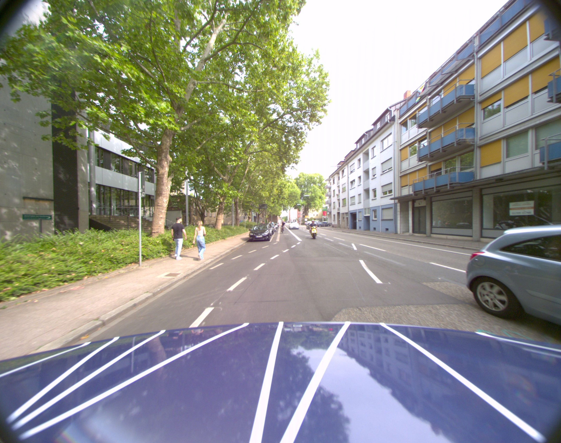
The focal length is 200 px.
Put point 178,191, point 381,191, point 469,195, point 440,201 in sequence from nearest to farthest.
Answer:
point 469,195
point 440,201
point 381,191
point 178,191

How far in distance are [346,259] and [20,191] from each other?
1613 cm

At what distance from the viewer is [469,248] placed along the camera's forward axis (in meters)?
3.50

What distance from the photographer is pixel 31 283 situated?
4.00m

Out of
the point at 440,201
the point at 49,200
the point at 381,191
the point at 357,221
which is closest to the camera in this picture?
the point at 49,200

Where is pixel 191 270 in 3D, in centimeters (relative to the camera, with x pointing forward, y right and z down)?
(711, -325, 168)

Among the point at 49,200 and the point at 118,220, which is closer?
the point at 49,200

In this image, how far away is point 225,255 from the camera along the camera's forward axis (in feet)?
33.5

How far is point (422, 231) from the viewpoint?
57.2 feet

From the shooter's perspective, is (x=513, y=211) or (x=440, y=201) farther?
(x=440, y=201)

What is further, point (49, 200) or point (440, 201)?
point (440, 201)

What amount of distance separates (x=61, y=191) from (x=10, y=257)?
10.3 meters

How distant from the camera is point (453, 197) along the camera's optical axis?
1425 centimetres

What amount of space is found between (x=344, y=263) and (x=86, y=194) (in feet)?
55.7

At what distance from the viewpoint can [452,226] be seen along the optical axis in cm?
1634

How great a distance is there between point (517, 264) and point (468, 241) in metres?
0.89

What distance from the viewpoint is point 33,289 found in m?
3.94

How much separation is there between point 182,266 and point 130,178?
2221 cm

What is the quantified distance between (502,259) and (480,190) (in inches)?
514

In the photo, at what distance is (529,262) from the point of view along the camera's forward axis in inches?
126

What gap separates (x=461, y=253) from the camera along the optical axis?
3.63m

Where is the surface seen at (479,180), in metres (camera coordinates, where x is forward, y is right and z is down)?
(12.36, 12.43, -2.71)

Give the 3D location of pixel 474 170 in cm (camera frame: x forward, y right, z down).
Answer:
(1255, 1230, -337)
